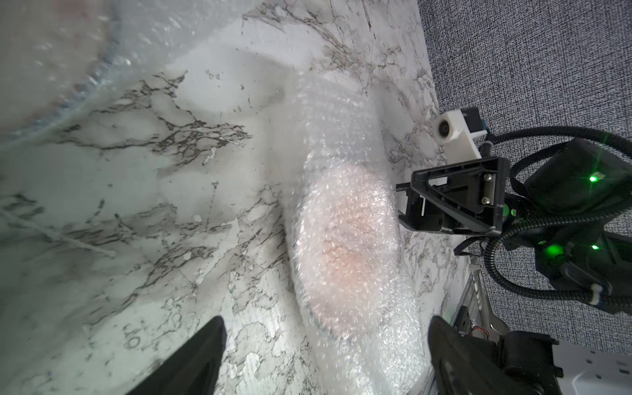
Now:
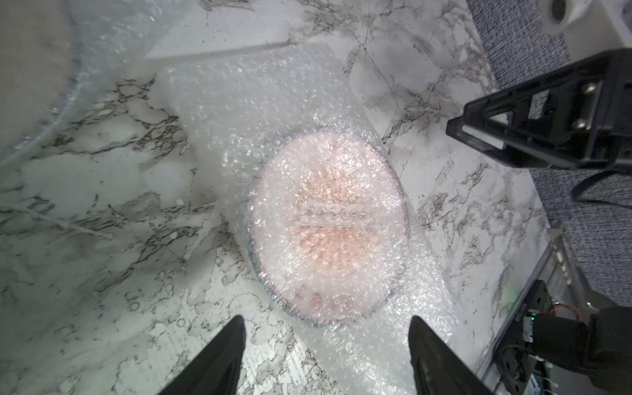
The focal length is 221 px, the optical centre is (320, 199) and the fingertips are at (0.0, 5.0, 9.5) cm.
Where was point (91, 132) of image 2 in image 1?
[104, 123]
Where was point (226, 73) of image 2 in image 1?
[256, 86]
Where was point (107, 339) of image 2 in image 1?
[93, 388]
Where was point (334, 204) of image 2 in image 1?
[353, 232]
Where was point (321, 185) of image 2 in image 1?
[346, 214]
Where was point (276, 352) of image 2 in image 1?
[277, 386]
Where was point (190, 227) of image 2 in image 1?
[205, 248]
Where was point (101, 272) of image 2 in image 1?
[96, 300]
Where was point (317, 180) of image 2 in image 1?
[344, 209]
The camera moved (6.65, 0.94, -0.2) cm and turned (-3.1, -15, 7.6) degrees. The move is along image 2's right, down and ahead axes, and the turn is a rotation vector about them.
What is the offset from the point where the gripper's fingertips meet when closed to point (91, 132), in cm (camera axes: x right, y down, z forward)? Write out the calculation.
Same point in image 1: (104, 123)
Lens distortion: small
Corrected for the turn = (104, 123) rotated by (3.1, 15, -7.6) degrees = (187, 146)
Disparity in x = 187 - 91 = 96 px
Pixels from centre = 187 - 320 = -133 px
Depth = (focal length * move right - pixels from centre * move ahead) / disparity = (221 * 6.65 - (-133) * (-0.2)) / 96 = (1469.65 - 26.6) / 96 = 1443.05 / 96 = 15.0 cm
Right of the camera: about -15.6 cm
Down from the camera: about -4.3 cm
From the fingertips = (right, down, depth) - fingertips = (-15.6, -4.3, 15.0) - (0.0, 5.0, 9.5) = (-15.6, -9.3, 5.5) cm
Is that point where the fingertips would close? no
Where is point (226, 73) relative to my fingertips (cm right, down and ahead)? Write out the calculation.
Same point in image 1: (256, 86)
Lens distortion: small
Corrected for the turn = (256, 86) rotated by (3.1, 15, -7.6) degrees = (300, 82)
Disparity in x = 300 - 226 = 74 px
Pixels from centre = 300 - 320 = -20 px
Depth = (focal length * move right - pixels from centre * move ahead) / disparity = (221 * 6.65 - (-20) * (-0.2)) / 74 = (1469.65 - 4) / 74 = 1465.65 / 74 = 19.8 cm
Right of the camera: about -8.5 cm
Down from the camera: about -10.6 cm
From the fingertips = (right, down, depth) - fingertips = (-8.5, -10.6, 19.8) - (0.0, 5.0, 9.5) = (-8.5, -15.6, 10.3) cm
Is that point where the fingertips would close? no
